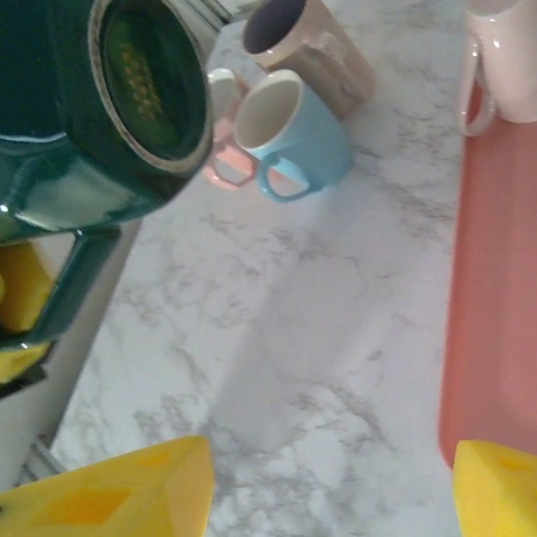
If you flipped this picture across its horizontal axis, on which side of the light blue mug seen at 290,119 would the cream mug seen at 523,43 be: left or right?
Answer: right
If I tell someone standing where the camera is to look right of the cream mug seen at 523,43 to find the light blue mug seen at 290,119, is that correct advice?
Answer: no
